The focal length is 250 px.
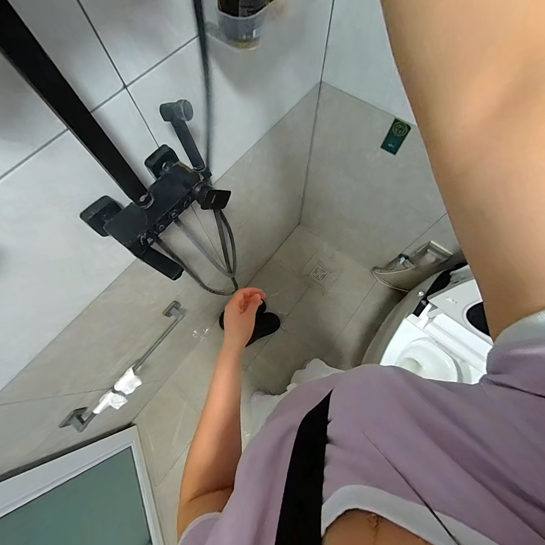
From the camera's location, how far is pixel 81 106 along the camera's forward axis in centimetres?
29.5

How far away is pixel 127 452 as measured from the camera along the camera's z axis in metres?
1.16

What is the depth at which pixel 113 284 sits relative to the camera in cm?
61.2

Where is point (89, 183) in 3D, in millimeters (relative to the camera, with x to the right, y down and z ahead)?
(-310, -151, 423)

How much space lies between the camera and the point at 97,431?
3.257 feet

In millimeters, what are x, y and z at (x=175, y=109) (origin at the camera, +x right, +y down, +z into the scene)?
(-149, -250, 381)

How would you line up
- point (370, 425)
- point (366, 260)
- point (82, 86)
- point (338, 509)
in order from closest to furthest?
1. point (338, 509)
2. point (370, 425)
3. point (82, 86)
4. point (366, 260)

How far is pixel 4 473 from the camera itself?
68.6 cm

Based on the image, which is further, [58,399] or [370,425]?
[58,399]

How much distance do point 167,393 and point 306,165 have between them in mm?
1356

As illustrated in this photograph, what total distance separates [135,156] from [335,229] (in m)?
1.18

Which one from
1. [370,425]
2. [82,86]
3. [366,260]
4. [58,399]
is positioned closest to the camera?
[370,425]

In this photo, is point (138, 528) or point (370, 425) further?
point (138, 528)

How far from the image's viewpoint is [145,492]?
1.15 meters

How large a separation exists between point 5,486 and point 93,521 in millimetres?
380

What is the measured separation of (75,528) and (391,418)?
1.22 m

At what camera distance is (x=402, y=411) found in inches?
8.37

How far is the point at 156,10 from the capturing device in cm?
35.1

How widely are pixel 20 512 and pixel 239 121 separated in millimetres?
1239

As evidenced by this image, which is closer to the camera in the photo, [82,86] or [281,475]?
[281,475]

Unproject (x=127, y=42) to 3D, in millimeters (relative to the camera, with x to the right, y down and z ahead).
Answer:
(-203, -323, 349)

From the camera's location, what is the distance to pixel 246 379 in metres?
1.38

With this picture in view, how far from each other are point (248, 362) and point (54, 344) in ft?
3.23
